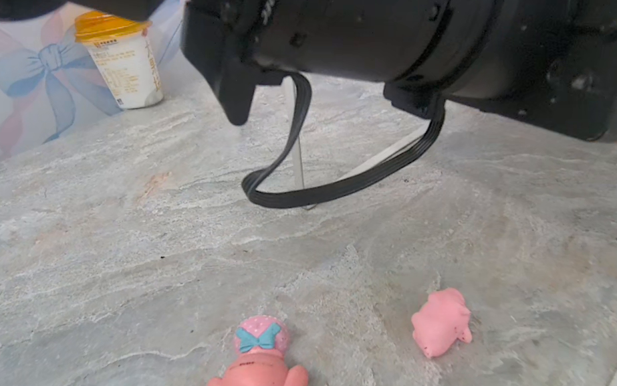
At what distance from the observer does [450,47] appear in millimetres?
131

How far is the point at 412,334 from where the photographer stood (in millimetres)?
308

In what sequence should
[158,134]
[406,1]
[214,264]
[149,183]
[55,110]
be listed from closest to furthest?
[406,1], [214,264], [149,183], [158,134], [55,110]

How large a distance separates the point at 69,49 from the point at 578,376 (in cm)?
68.6

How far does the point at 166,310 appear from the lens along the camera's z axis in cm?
35.5

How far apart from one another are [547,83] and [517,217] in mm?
267

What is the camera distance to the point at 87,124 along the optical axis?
69.3cm

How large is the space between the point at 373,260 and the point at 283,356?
0.109 m

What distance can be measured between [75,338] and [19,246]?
5.83 inches

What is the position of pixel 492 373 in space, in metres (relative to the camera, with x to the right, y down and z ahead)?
(0.120, 0.110, 0.276)

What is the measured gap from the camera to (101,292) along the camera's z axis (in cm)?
38.1

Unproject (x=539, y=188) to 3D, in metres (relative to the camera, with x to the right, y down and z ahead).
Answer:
(0.226, -0.003, 0.420)

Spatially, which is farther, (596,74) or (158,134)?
(158,134)

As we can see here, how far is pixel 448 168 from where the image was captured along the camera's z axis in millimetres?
464

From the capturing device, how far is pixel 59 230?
0.456 meters

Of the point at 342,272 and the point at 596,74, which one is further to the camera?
the point at 342,272

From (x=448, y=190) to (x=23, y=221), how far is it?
1.389 feet

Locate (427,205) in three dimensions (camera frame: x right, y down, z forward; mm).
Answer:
(114, 12, 420)

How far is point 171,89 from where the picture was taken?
2.325 ft

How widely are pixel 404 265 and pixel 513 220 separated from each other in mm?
114

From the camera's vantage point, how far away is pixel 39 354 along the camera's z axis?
0.336m

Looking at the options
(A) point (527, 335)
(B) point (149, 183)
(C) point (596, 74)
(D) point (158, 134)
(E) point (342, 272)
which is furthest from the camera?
(D) point (158, 134)

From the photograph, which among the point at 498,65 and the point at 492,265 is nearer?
the point at 498,65
